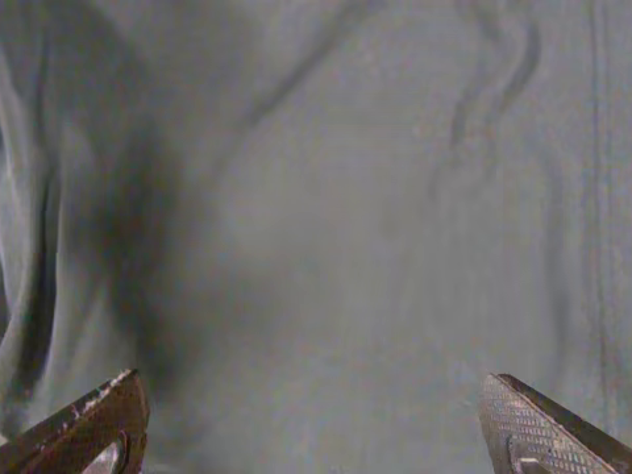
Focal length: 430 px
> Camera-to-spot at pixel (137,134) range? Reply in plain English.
The range from the camera to the spot at pixel (137,134) is 297 mm.
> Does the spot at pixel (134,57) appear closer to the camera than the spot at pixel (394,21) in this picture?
No
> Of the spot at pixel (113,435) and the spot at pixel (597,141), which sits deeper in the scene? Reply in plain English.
Of the spot at pixel (113,435) and the spot at pixel (597,141), the more remote from the camera is the spot at pixel (597,141).
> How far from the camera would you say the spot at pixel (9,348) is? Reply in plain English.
The photo places the spot at pixel (9,348) at a depth of 343 mm.
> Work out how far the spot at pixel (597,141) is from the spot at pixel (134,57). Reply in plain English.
Going straight from the spot at pixel (597,141) to the spot at pixel (134,57) covers 286 mm.
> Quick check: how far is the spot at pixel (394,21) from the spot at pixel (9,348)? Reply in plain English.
The distance of the spot at pixel (394,21) from the spot at pixel (9,348) is about 371 mm.
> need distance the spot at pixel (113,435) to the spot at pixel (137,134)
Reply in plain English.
From the spot at pixel (113,435) to the spot at pixel (137,134) it is 258 mm.
